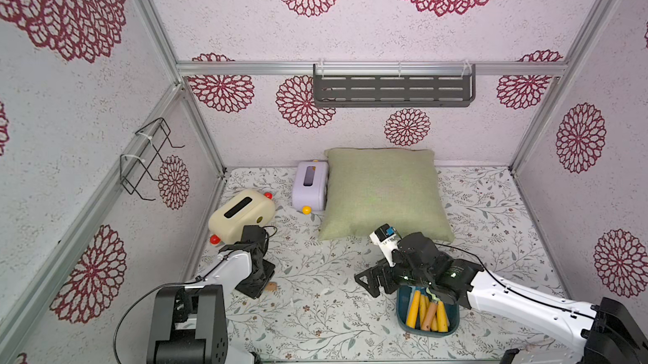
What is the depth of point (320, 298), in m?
0.909
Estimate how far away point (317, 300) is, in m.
0.901
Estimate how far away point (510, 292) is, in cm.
51.7
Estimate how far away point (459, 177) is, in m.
1.220
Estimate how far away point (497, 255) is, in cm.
99.5
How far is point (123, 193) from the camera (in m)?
0.714
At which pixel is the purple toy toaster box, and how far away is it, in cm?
(311, 180), 106.7 cm
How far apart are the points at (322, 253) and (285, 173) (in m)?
0.397
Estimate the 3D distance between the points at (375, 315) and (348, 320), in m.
0.077
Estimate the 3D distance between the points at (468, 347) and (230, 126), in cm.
103.8
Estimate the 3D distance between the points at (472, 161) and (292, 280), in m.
0.850
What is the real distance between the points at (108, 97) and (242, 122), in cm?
43.9
